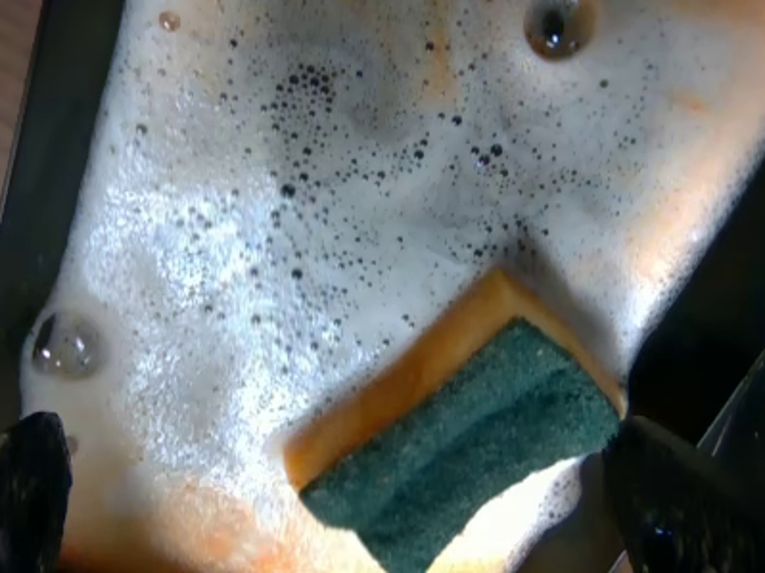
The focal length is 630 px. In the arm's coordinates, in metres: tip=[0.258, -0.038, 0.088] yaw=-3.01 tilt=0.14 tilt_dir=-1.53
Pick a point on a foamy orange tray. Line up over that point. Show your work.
Foamy orange tray: pixel (294, 171)
Where the gripper would land: (331, 245)
Gap right in the image: about -0.011 m
Gap up in the image: about 0.023 m
Image right, in the arm's axes = (cos(yaw), sin(yaw)) = (cos(-3.01), sin(-3.01)) = (-0.991, -0.131)
Image up, in the arm's axes = (-sin(yaw), cos(yaw)) = (0.131, -0.991)
Move = gap right * image right + gap up * image up = -0.011 * (-0.991, -0.131) + 0.023 * (0.131, -0.991) = (0.014, -0.021) m
Target = tip + move = (0.258, -0.038) + (0.014, -0.021) = (0.272, -0.059) m
Length of the move = sqrt(0.014^2 + (-0.021)^2) = 0.025 m
Lined up to begin with (within 0.02 m)? 0.025 >= 0.02, so no
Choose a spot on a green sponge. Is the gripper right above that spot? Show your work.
Green sponge: pixel (474, 430)
Where the gripper would land: (331, 245)
Gap right in the image: about 0.040 m
Gap up in the image: about -0.046 m
Image right, in the arm's axes = (cos(yaw), sin(yaw)) = (cos(-3.01), sin(-3.01)) = (-0.991, -0.131)
Image up, in the arm's axes = (-sin(yaw), cos(yaw)) = (0.131, -0.991)
Move = gap right * image right + gap up * image up = 0.040 * (-0.991, -0.131) + (-0.046) * (0.131, -0.991) = (-0.046, 0.040) m
Target = tip + move = (0.258, -0.038) + (-0.046, 0.040) = (0.212, 0.002) m
Length of the move = sqrt((-0.046)^2 + 0.040^2) = 0.061 m
Lined up (within 0.02 m)? 0.061 >= 0.02, so no
